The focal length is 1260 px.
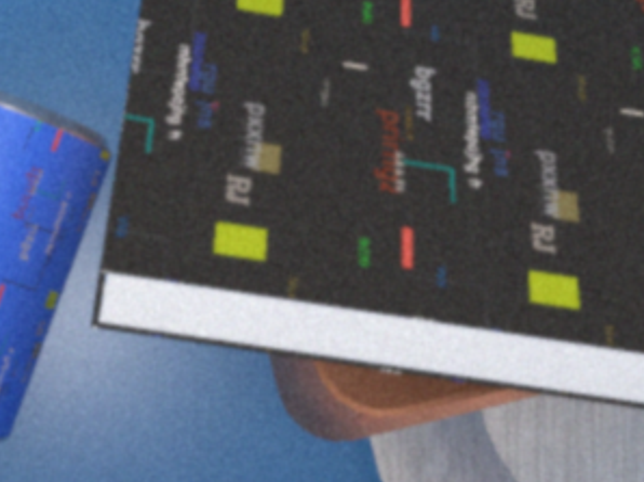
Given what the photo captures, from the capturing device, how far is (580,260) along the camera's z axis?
32.3cm

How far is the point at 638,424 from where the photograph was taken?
489 millimetres

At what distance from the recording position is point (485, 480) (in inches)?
18.70

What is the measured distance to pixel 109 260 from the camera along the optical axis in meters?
0.292

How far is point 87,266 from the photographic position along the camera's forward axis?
462 millimetres

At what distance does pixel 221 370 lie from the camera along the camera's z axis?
0.469 m
